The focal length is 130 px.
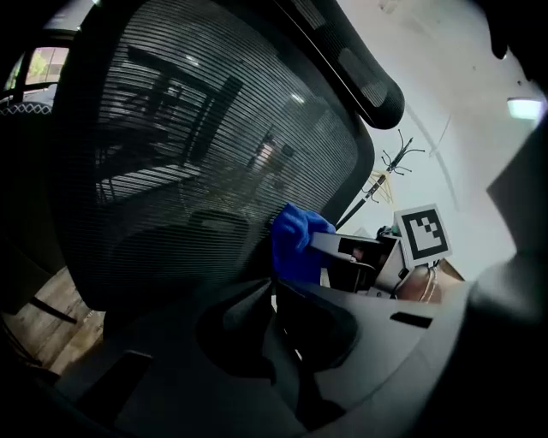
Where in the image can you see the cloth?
[294, 239]

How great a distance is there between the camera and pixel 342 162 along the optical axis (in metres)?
0.251

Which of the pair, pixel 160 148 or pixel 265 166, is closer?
pixel 160 148

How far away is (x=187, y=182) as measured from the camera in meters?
0.119

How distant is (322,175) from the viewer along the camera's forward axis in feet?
0.776

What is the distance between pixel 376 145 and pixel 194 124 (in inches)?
62.30

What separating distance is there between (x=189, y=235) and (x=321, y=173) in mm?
241

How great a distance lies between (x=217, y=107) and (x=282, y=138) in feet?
0.289

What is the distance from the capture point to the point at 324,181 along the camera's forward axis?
0.822 ft

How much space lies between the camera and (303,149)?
182 millimetres

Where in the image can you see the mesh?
[198, 154]

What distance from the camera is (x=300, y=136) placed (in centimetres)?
16.9

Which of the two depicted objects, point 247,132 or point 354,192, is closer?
point 247,132

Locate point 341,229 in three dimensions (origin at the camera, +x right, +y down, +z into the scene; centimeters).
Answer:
(71.3, 13.8, 125.5)

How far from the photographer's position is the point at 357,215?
119.0 centimetres

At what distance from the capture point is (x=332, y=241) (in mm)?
163

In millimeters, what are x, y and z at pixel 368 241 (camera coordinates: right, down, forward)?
(117, 31, 136)

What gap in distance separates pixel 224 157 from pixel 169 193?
70 mm

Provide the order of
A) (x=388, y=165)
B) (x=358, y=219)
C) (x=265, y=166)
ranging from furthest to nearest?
(x=358, y=219)
(x=388, y=165)
(x=265, y=166)
